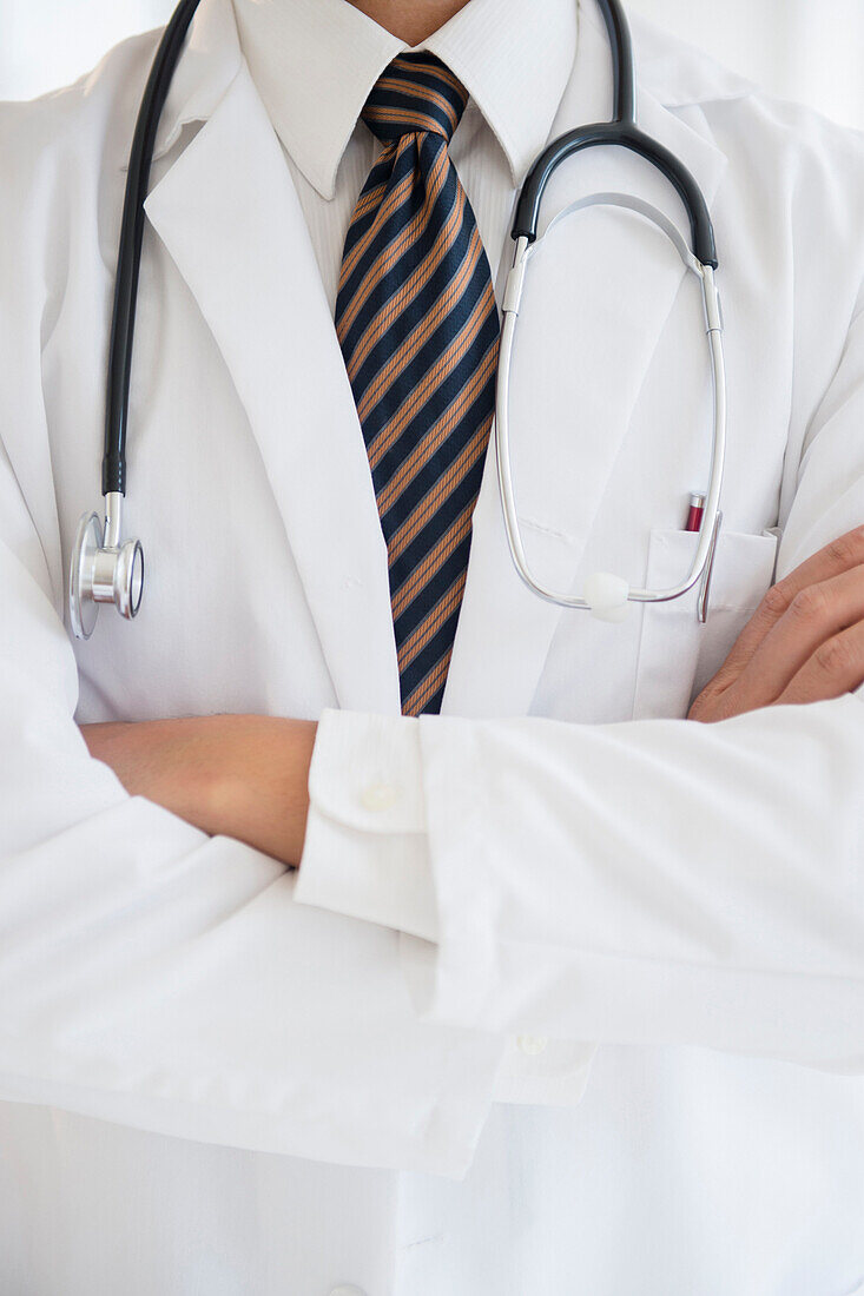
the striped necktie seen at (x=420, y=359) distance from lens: 58.7 centimetres.
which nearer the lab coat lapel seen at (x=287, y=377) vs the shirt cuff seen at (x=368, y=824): The shirt cuff.
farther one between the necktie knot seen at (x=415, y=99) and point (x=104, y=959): The necktie knot seen at (x=415, y=99).
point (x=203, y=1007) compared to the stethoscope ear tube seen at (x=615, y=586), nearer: Point (x=203, y=1007).
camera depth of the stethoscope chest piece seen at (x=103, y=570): 53.9 centimetres.
